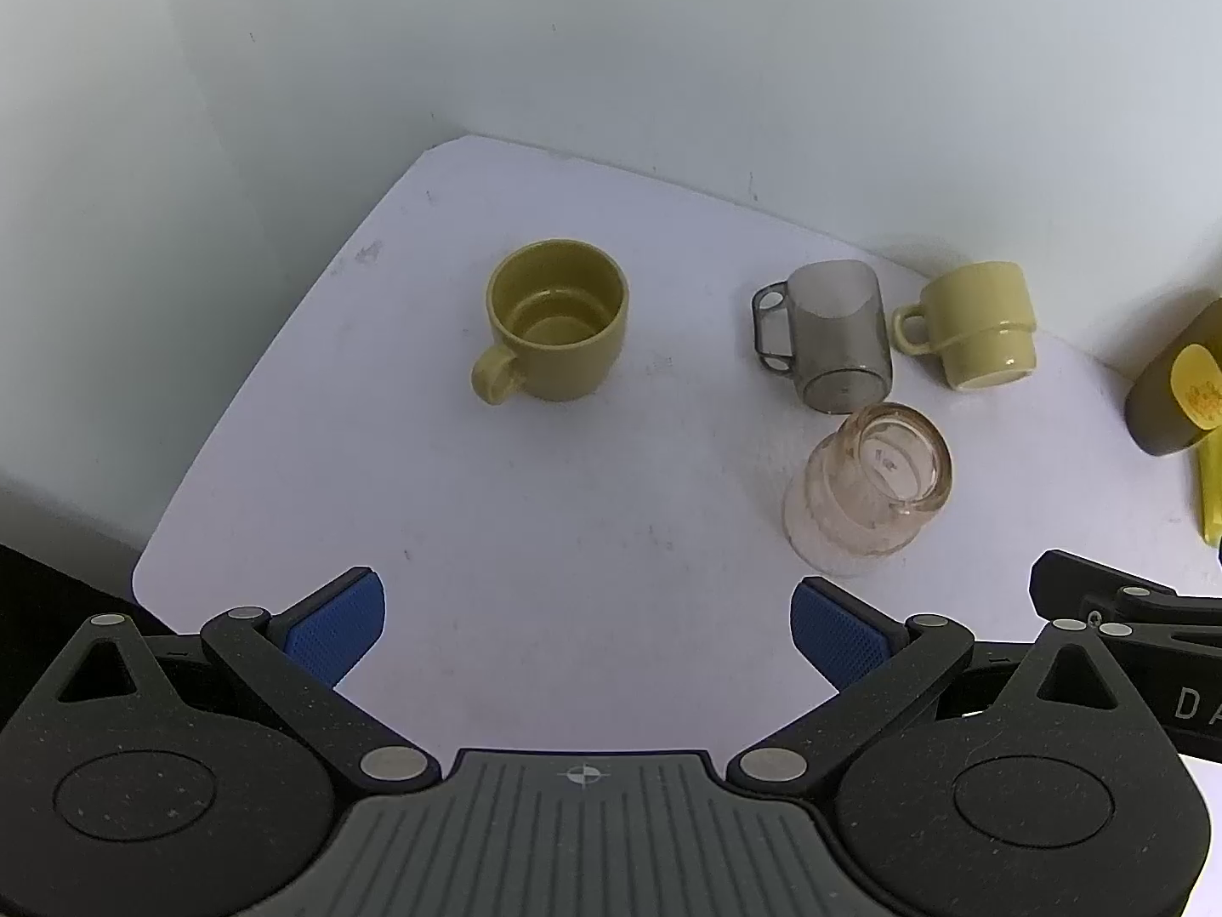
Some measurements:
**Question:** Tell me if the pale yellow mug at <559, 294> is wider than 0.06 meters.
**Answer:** yes

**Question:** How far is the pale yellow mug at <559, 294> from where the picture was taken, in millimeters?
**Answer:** 432 millimeters

